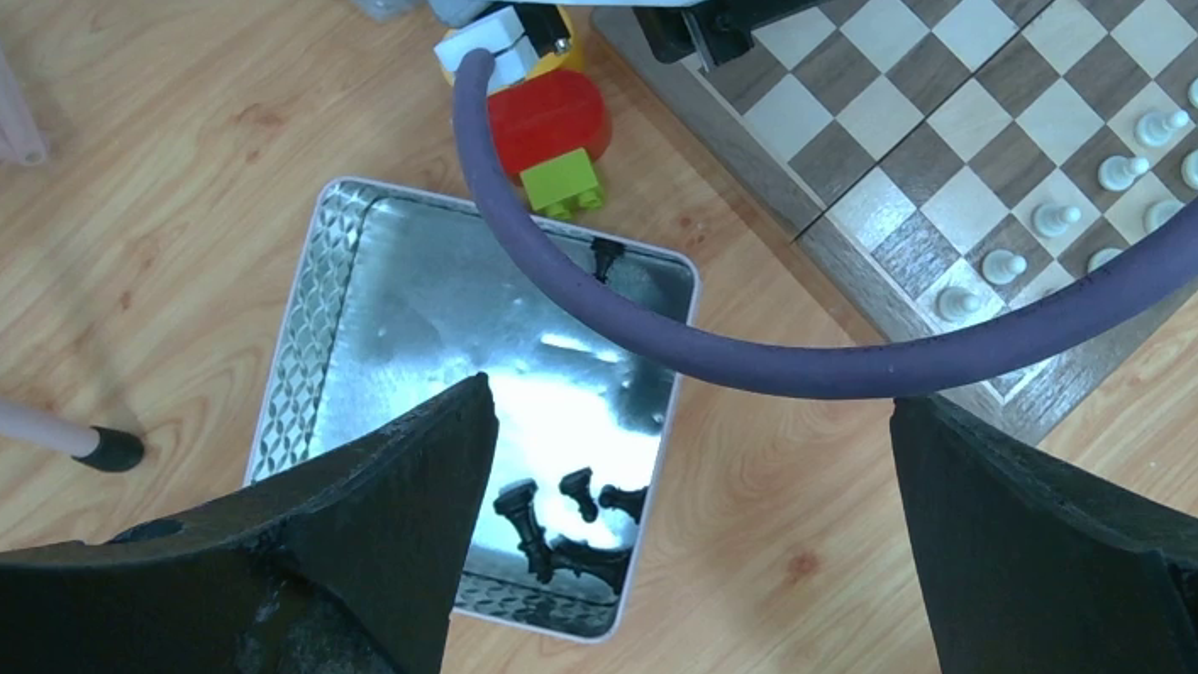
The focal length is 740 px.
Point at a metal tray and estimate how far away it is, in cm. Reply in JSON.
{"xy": [419, 314], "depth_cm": 35.9}
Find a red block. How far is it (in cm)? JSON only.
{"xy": [549, 110], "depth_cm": 33.3}
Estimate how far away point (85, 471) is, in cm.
36.1
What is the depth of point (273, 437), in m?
0.327
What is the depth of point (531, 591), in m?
0.348
